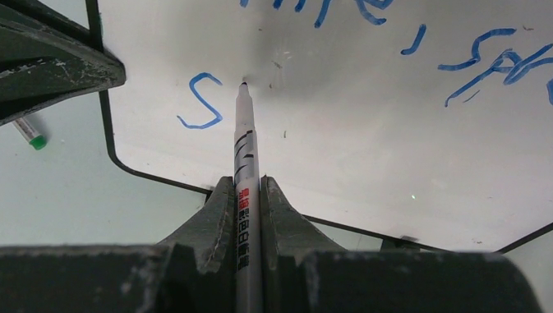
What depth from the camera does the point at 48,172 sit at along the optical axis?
265 mm

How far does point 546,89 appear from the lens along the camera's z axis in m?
0.16

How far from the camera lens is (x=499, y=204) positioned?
23.1 centimetres

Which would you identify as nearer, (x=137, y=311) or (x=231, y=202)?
(x=137, y=311)

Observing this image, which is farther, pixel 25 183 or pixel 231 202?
pixel 25 183

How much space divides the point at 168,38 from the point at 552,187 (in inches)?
8.90

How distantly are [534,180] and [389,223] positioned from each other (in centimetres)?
9.1

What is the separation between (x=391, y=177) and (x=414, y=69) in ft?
0.27

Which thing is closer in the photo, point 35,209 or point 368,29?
point 368,29

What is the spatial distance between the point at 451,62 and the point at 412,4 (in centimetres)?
3.4

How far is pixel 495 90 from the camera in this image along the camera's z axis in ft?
0.54

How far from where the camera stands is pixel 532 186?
21.3cm

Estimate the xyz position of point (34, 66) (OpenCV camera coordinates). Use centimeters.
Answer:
(-11.1, -4.2, 15.3)

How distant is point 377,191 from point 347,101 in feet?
0.26

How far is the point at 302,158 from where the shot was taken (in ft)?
0.72

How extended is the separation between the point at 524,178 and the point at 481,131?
0.05 m

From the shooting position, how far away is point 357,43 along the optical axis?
0.15 meters

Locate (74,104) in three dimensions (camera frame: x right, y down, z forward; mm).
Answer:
(-159, -41, 264)

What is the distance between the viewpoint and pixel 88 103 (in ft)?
0.87

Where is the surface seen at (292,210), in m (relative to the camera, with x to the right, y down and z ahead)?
(0.004, 0.016, 0.103)

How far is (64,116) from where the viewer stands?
0.866 ft

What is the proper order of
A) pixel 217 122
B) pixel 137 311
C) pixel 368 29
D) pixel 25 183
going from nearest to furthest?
pixel 137 311, pixel 368 29, pixel 217 122, pixel 25 183

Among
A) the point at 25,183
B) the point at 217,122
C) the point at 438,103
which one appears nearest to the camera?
the point at 438,103
